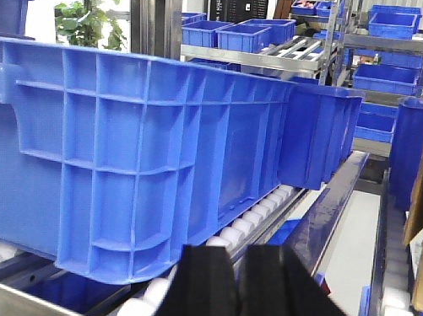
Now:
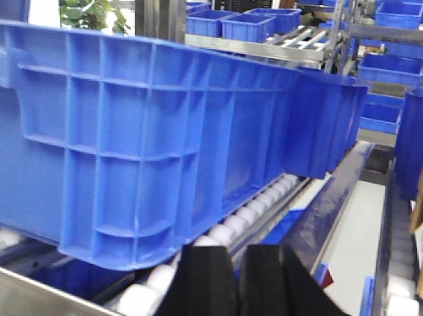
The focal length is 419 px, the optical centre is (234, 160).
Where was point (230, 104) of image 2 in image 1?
[225, 117]
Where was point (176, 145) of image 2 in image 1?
[171, 159]
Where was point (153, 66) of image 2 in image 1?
[148, 82]
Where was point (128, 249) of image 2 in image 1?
[125, 262]
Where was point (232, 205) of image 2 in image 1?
[228, 217]
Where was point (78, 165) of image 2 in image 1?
[75, 179]
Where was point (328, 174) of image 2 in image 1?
[323, 185]
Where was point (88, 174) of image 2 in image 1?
[84, 189]
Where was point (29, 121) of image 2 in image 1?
[25, 136]
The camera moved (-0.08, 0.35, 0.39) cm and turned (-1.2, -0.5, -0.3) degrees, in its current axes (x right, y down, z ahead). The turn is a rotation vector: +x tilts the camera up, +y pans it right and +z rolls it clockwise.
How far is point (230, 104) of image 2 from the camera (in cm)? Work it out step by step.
In image 1: (225, 117)
Lens distortion: small
With the camera's turn undone = (225, 117) rotated by (1.2, 0.5, 0.3) degrees = (229, 108)
Disparity in y = 108 - 104 = 4 px, too small to triangulate
Estimated depth ≈ 40.2 cm
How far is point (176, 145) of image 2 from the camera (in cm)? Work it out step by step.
In image 1: (171, 159)
Lens distortion: small
With the camera's turn undone = (171, 159) rotated by (1.2, 0.5, 0.3) degrees = (175, 150)
Disparity in y = 150 - 145 = 5 px, too small to triangulate
Estimated depth ≈ 32.1 cm
